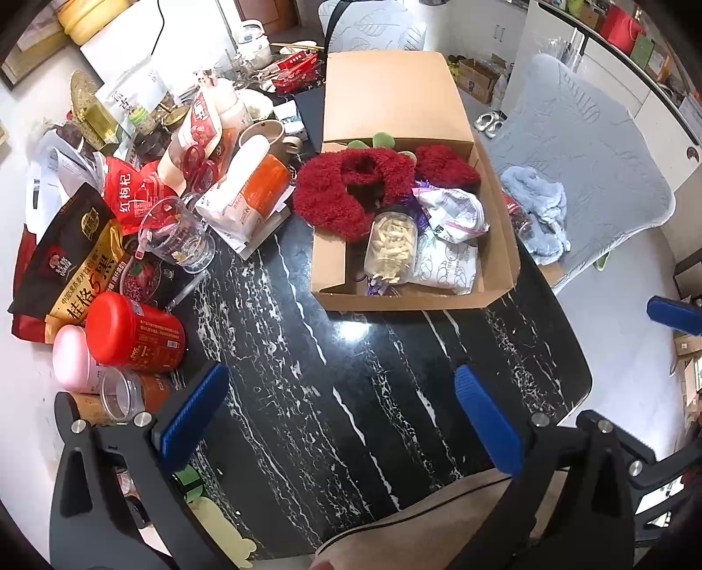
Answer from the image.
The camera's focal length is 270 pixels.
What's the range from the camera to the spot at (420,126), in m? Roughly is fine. Roughly 0.35 metres from the viewpoint.
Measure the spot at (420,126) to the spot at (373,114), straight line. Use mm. About 75 millimetres apart.
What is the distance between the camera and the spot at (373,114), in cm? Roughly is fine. It's 36 centimetres away.
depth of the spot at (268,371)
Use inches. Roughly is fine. That's 14 inches.
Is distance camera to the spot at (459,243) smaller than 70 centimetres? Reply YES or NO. YES.
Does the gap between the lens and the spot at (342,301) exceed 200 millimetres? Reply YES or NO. YES.
